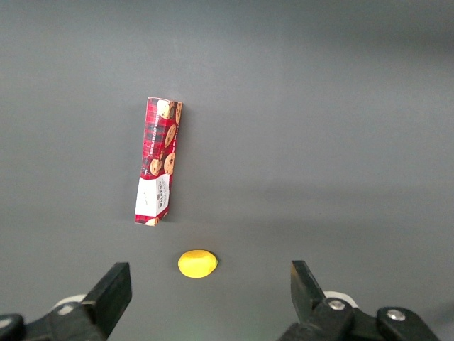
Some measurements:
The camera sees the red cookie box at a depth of 18.3 in.
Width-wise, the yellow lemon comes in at 2.2 in.
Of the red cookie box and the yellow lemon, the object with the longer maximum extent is the red cookie box.
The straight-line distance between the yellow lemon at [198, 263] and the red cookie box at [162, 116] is 12.1 in.
